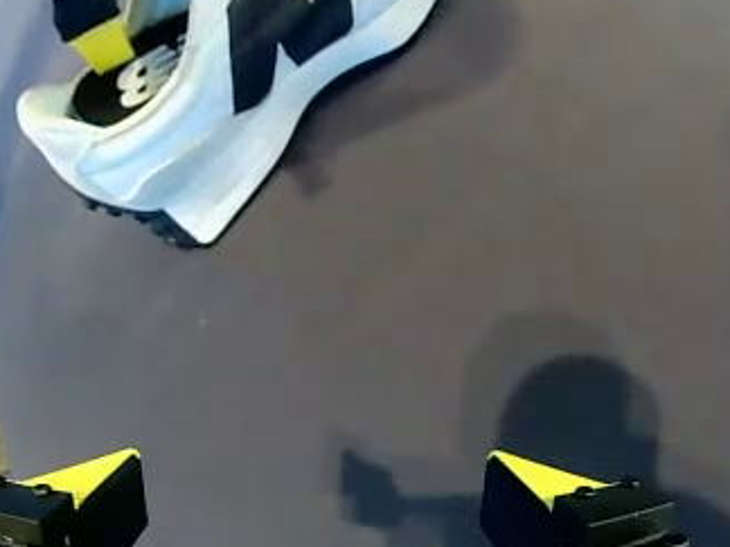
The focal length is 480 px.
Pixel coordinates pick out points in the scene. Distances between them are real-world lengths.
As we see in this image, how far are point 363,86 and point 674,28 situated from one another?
184 mm

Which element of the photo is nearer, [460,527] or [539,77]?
[460,527]

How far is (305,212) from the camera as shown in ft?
0.80

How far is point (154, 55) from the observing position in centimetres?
20.3

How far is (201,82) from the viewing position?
183 millimetres

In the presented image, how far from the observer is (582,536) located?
6.6cm

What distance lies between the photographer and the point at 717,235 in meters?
0.17

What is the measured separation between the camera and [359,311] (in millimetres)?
222

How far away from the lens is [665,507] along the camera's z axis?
0.07 metres

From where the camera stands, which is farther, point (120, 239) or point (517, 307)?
point (120, 239)

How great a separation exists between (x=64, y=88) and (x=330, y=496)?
0.797 feet

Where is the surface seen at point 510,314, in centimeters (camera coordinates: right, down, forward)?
(6.3, 1.7, 19.9)

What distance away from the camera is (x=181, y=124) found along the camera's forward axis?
19.4 centimetres

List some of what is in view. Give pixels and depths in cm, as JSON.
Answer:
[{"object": "insole", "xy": [138, 70], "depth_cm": 19.8}]

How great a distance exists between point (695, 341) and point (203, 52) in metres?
0.24

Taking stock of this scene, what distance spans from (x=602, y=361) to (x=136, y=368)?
254 millimetres

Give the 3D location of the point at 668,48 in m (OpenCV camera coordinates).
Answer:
(0.164, -0.119, 0.194)

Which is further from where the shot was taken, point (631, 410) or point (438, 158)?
point (438, 158)
